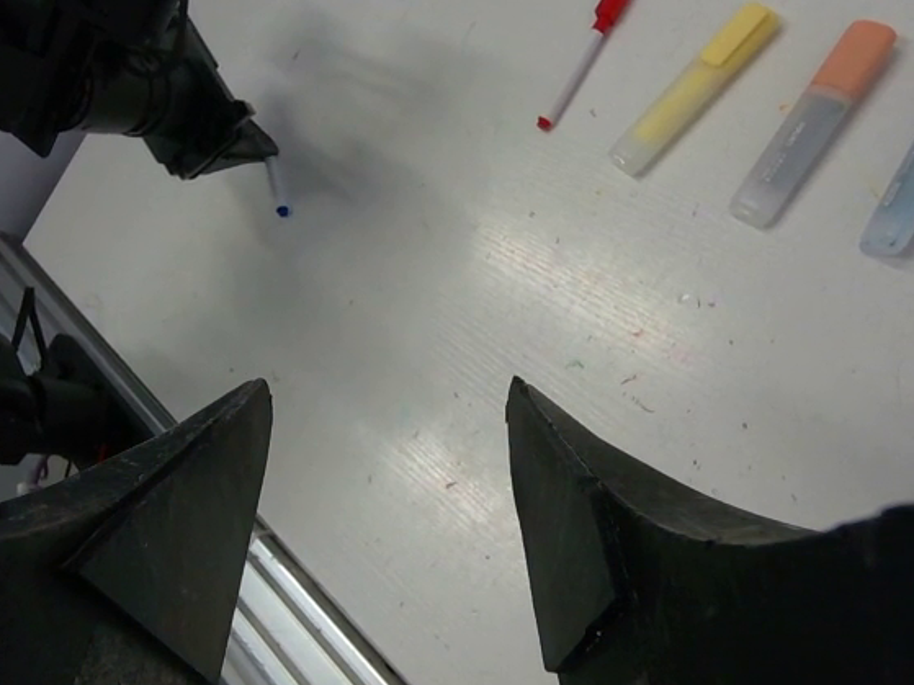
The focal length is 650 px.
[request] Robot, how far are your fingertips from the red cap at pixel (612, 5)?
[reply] It's 14.6 inches.
